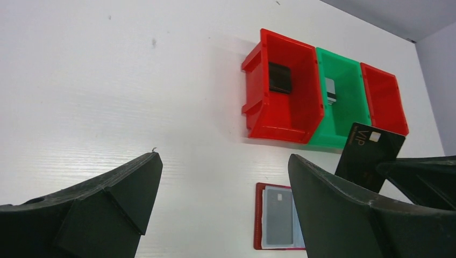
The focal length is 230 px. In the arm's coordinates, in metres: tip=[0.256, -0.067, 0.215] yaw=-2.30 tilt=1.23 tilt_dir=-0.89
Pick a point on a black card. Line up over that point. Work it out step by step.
Black card: pixel (279, 78)
Going straight down, the gripper lands at: (168, 184)
Error right in the picture ≈ 0.196 m
Error up in the picture ≈ 0.213 m
Picture right, in the arm's axes = (cos(yaw), sin(yaw)) = (cos(-2.30), sin(-2.30)) = (-0.666, -0.746)
Picture up, in the arm's axes = (-sin(yaw), cos(yaw)) = (0.746, -0.666)
Move = error right × picture right + error up × picture up = 0.196 × (-0.666, -0.746) + 0.213 × (0.746, -0.666) = (0.028, -0.288) m
Goal = tip + move = (0.256, -0.067) + (0.028, -0.288) = (0.284, -0.355) m
Distance to move = √(0.028² + (-0.288)²) = 0.289 m
Lined up already (within 0.02 m)? 0.289 ≥ 0.02, so no
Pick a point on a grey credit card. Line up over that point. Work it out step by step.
Grey credit card: pixel (278, 215)
Going straight down, the gripper lands at: (168, 184)
Error right in the picture ≈ 0.186 m
Error up in the picture ≈ -0.043 m
Picture right, in the arm's axes = (cos(yaw), sin(yaw)) = (cos(-2.30), sin(-2.30)) = (-0.666, -0.746)
Picture up, in the arm's axes = (-sin(yaw), cos(yaw)) = (0.746, -0.666)
Move = error right × picture right + error up × picture up = 0.186 × (-0.666, -0.746) + (-0.043) × (0.746, -0.666) = (-0.156, -0.110) m
Goal = tip + move = (0.256, -0.067) + (-0.156, -0.110) = (0.100, -0.177) m
Distance to move = √((-0.156)² + (-0.110)²) = 0.191 m
Lined up already (within 0.02 m)? 0.191 ≥ 0.02, so no
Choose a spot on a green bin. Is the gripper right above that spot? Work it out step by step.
Green bin: pixel (344, 123)
Going straight down, the gripper lands at: (168, 184)
Error right in the picture ≈ 0.348 m
Error up in the picture ≈ 0.138 m
Picture right, in the arm's axes = (cos(yaw), sin(yaw)) = (cos(-2.30), sin(-2.30)) = (-0.666, -0.746)
Picture up, in the arm's axes = (-sin(yaw), cos(yaw)) = (0.746, -0.666)
Move = error right × picture right + error up × picture up = 0.348 × (-0.666, -0.746) + 0.138 × (0.746, -0.666) = (-0.129, -0.352) m
Goal = tip + move = (0.256, -0.067) + (-0.129, -0.352) = (0.127, -0.419) m
Distance to move = √((-0.129)² + (-0.352)²) = 0.375 m
Lined up (within 0.02 m)? 0.375 ≥ 0.02, so no
